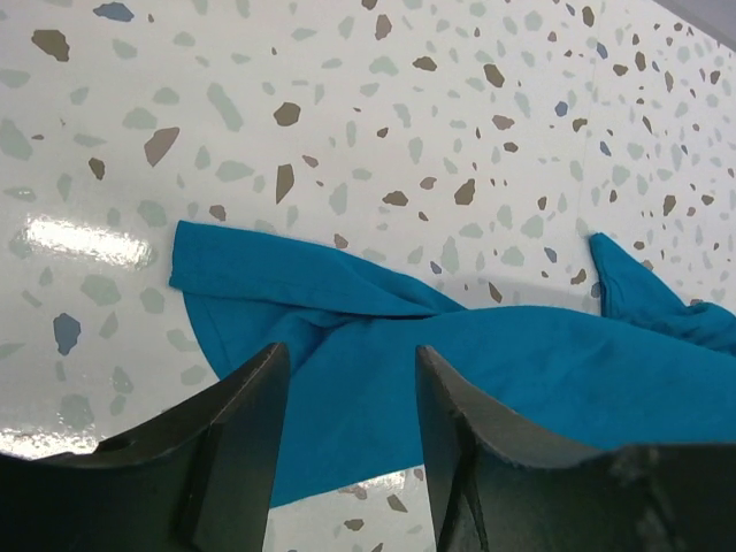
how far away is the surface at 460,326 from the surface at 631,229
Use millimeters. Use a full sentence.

The distance from the surface at 631,229 to the surface at 460,326 is 233 mm.

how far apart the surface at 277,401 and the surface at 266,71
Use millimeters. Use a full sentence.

The Euclidean distance from the surface at 277,401 to the surface at 266,71 measures 235 mm.

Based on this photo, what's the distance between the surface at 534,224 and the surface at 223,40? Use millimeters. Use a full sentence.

In the real scene, the surface at 534,224 and the surface at 223,40 are separated by 260 mm, point to point.

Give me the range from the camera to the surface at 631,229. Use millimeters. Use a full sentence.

The camera sees the surface at 631,229 at a depth of 402 mm.

